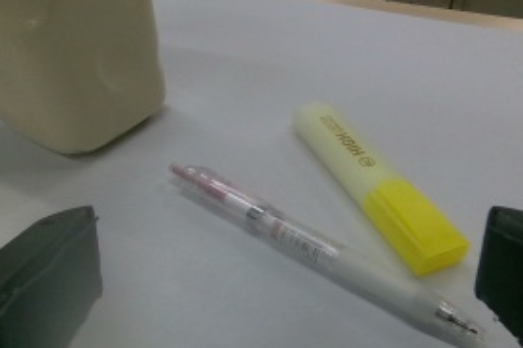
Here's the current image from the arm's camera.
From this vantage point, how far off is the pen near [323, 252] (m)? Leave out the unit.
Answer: 0.161
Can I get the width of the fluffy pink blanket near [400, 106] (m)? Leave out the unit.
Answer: fluffy pink blanket not visible
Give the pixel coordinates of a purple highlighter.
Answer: not in view
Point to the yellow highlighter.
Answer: [378, 186]
